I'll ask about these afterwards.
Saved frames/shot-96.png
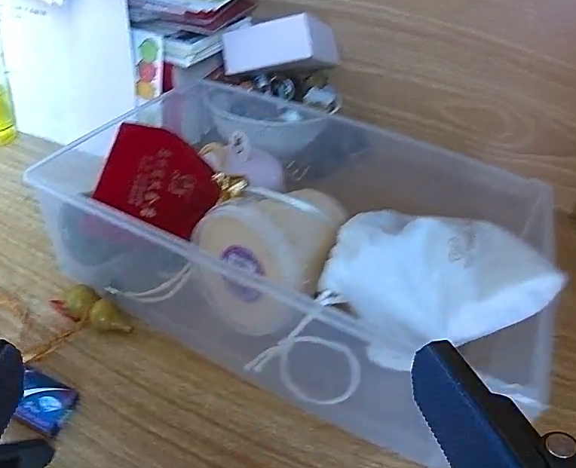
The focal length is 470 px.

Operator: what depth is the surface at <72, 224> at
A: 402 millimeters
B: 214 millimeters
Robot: B
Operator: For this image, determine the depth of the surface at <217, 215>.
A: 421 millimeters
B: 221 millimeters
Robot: B
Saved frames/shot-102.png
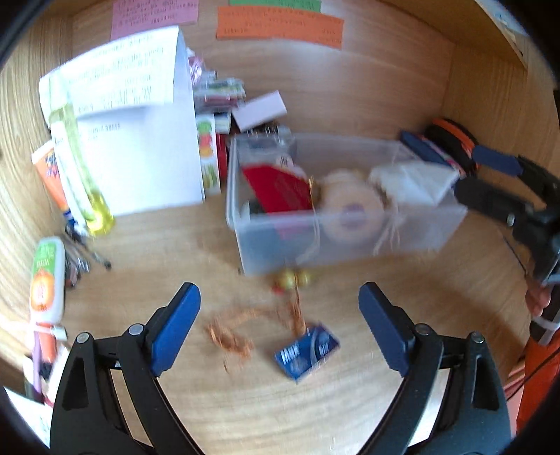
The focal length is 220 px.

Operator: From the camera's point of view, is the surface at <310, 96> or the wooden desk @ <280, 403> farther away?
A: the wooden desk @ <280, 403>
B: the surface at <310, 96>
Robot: B
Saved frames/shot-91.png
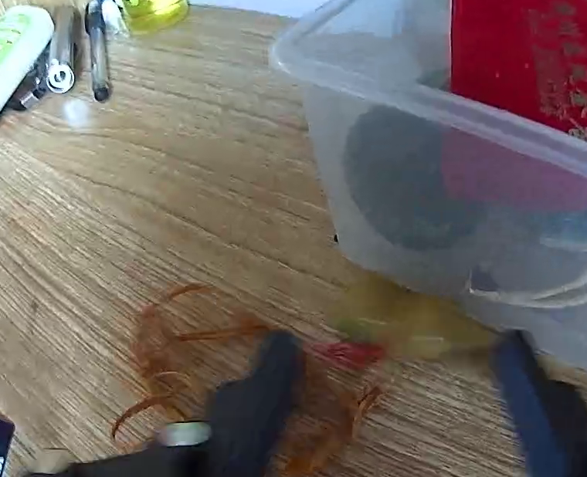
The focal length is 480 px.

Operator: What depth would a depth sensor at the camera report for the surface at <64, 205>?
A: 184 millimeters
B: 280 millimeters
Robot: A
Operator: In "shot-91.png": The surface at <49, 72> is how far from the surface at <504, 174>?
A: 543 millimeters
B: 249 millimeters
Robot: B
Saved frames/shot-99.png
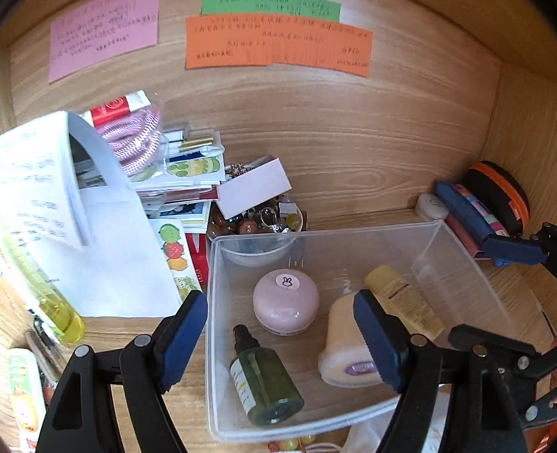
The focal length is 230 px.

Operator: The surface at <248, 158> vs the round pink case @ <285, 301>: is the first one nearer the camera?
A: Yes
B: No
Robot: B
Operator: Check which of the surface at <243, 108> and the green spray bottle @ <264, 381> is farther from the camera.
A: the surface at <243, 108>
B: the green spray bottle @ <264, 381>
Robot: A
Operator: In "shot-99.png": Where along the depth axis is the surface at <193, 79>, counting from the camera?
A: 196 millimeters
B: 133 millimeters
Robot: A
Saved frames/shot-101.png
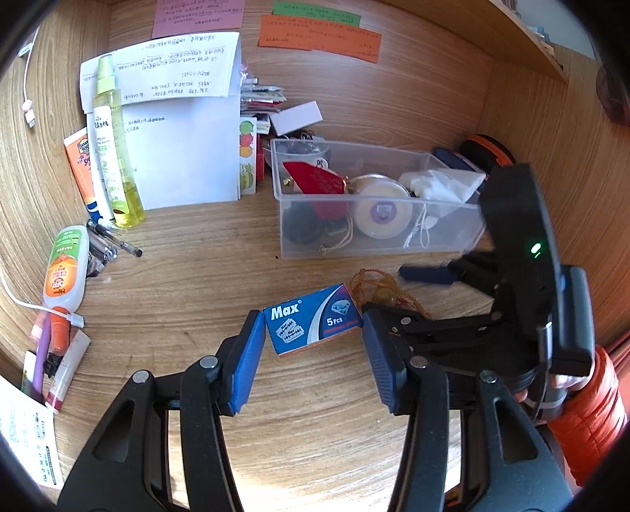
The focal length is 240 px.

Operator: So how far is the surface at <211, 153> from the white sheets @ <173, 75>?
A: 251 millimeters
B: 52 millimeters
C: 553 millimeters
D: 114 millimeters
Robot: D
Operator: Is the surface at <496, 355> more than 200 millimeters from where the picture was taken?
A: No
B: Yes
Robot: A
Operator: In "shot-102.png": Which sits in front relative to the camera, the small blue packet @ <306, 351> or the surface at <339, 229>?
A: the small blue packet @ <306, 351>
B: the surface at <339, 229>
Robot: A
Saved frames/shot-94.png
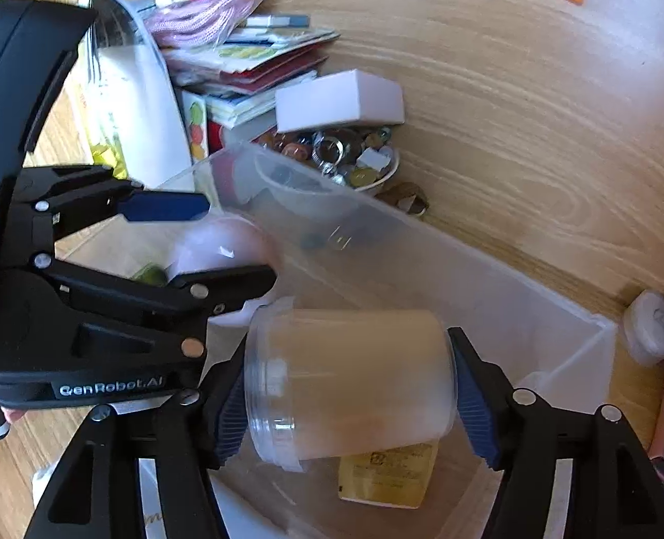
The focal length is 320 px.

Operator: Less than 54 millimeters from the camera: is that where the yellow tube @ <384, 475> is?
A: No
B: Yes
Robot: A
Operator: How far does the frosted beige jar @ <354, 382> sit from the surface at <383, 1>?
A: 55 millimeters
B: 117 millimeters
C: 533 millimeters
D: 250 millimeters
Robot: D
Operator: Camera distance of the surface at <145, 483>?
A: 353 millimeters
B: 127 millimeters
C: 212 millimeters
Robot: B
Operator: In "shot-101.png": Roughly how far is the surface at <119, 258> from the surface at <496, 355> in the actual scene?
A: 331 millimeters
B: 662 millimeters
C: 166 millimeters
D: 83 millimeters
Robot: A
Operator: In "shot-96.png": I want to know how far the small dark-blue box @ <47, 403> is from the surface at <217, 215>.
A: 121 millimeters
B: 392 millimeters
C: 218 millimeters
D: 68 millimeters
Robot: A
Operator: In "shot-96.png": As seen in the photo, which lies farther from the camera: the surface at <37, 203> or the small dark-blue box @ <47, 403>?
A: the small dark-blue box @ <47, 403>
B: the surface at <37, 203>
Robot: B
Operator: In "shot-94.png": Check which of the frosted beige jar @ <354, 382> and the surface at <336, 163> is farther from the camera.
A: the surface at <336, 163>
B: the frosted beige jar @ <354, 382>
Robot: A
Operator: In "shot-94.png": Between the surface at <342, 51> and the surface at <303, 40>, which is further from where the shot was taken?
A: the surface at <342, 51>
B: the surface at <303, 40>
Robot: A
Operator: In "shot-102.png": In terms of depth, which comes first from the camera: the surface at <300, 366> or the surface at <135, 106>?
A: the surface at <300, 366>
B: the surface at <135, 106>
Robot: A
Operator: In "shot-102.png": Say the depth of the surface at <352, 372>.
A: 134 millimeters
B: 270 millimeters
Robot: A
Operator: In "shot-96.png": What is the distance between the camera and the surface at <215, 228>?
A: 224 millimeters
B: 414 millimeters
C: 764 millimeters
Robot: A
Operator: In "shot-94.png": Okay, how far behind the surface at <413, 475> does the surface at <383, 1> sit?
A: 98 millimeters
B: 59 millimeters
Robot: B
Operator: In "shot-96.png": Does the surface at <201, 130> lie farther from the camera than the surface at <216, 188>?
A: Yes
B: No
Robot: A
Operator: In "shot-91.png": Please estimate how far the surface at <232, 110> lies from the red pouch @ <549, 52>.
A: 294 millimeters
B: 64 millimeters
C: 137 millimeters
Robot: C
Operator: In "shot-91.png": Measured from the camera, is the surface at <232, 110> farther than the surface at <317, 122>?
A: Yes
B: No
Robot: A
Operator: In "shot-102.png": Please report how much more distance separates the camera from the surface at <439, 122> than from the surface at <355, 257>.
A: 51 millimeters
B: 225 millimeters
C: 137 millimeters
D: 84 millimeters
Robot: C
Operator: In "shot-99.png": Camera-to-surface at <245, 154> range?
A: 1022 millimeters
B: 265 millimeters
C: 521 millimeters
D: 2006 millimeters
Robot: B
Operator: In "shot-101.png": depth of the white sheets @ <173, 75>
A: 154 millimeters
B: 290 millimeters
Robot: A
